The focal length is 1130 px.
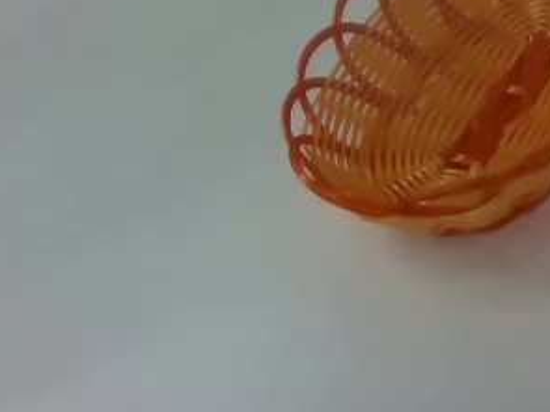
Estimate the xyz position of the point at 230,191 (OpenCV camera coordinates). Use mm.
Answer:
(-19, -6, 480)

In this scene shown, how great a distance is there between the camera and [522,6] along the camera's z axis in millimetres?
444

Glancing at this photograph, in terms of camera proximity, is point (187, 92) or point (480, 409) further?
point (187, 92)

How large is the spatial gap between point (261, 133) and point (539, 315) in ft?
0.532

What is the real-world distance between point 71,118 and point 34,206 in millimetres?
57

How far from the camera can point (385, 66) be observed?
45.4 centimetres

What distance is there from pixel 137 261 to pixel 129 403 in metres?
0.070

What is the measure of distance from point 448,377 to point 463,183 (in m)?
0.069

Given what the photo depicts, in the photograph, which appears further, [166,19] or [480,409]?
[166,19]

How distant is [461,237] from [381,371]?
0.063 meters

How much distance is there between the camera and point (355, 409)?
38.7 centimetres

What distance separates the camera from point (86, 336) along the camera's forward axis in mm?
451

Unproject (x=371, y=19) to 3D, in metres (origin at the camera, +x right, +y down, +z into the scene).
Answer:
(0.040, -0.077, 0.463)

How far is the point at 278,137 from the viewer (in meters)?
0.492

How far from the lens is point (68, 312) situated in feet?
1.522

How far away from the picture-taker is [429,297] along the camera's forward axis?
0.408 m

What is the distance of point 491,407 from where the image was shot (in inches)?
14.56

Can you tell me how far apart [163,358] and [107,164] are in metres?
0.123

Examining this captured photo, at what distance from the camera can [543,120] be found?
40.5 cm

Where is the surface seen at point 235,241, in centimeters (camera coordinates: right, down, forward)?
(-1.6, 1.4, 45.9)

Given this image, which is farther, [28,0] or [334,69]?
[28,0]
